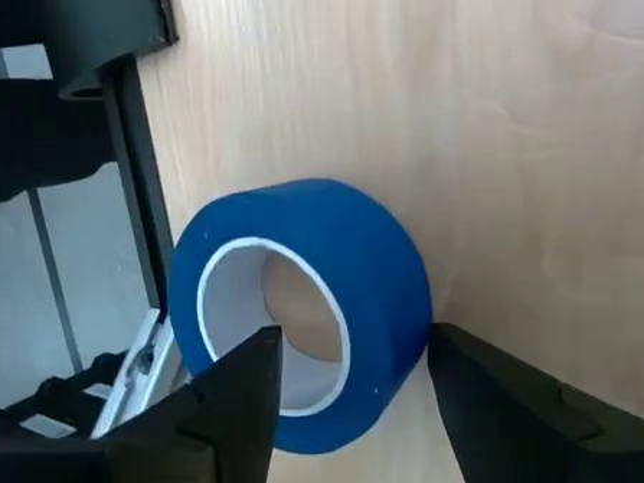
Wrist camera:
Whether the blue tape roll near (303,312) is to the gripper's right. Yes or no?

no

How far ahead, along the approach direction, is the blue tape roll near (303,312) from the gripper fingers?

~17 millimeters

